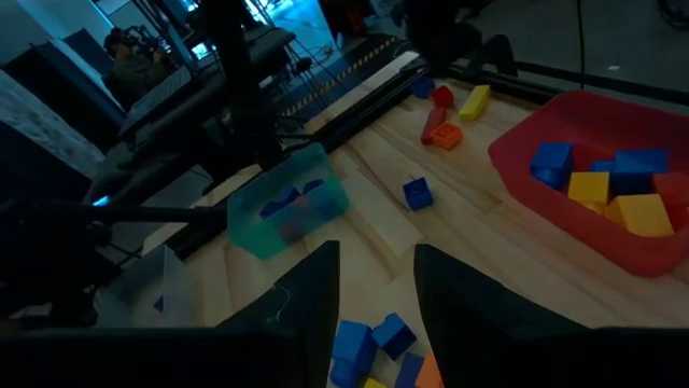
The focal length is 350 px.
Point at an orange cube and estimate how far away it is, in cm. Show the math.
Position in the image: (446, 135)
Edges: (436, 144), (458, 127)
Apparent span = sqrt((458 - 436)**2 + (144 - 127)**2) = 28 px
Real span ~ 4.0 cm
Depth = focal length * real span / apparent span = 350 * 4.0 / 28 = 50.0 cm
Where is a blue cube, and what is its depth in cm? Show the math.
Position in the image: (417, 193)
Edges: (412, 181), (423, 207)
Apparent span = sqrt((423 - 412)**2 + (207 - 181)**2) = 28 px
Real span ~ 3.7 cm
Depth = focal length * real span / apparent span = 350 * 3.7 / 28 = 46.2 cm
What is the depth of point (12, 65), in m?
3.441
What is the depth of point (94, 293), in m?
0.587
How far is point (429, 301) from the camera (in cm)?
9.2
